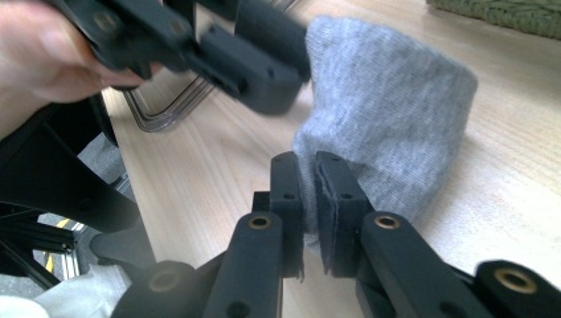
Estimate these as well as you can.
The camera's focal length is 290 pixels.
Pixel (218, 62) closer than pixel (290, 247)? Yes or no?
no
Distance of pixel (414, 90) relative to pixel (540, 104), in cm? Roughly is fine.
6
Which one's nearer, pixel (414, 90) or pixel (540, 104)?
pixel (414, 90)
